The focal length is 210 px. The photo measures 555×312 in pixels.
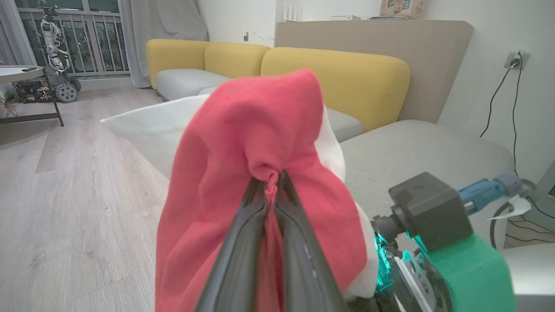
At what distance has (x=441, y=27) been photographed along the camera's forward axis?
1.04 m

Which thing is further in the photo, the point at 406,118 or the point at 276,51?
the point at 276,51

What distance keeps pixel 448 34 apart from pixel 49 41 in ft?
11.20

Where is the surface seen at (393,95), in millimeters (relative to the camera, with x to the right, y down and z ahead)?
(651, -298, 1157)

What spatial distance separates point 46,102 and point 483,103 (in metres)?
3.73

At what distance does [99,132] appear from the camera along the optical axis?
1.58 meters

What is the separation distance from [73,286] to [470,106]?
193.4 centimetres

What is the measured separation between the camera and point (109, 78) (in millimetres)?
2937

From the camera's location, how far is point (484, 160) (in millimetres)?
757

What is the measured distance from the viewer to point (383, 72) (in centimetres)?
110.6

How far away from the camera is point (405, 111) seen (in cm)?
126.4

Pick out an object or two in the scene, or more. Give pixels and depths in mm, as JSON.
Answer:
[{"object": "seat cushion", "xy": [416, 147], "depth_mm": 813}]

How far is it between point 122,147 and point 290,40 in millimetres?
1604

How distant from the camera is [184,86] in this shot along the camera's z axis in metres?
1.81

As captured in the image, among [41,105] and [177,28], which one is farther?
[177,28]

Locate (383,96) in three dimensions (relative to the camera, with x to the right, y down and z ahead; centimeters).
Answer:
(58.4, -28.6, 114.0)

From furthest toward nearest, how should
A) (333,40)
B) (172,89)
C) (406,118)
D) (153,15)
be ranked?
1. (153,15)
2. (172,89)
3. (333,40)
4. (406,118)

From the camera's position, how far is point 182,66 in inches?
100.54
